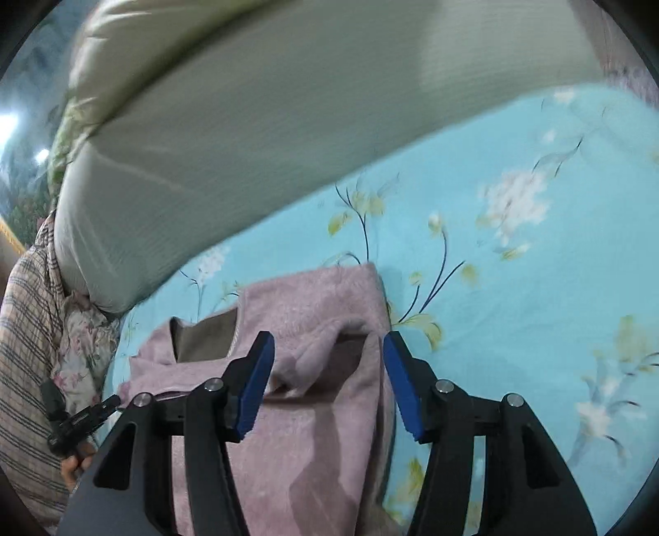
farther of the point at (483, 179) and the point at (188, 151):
point at (188, 151)
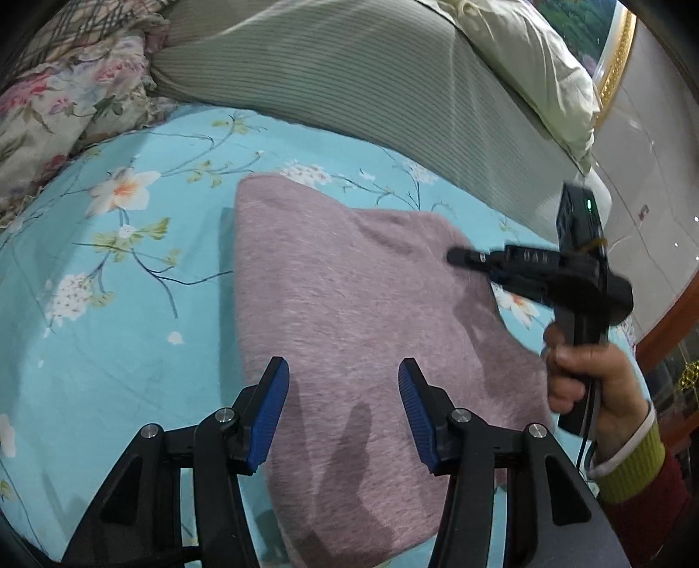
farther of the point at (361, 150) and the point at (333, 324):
point at (361, 150)
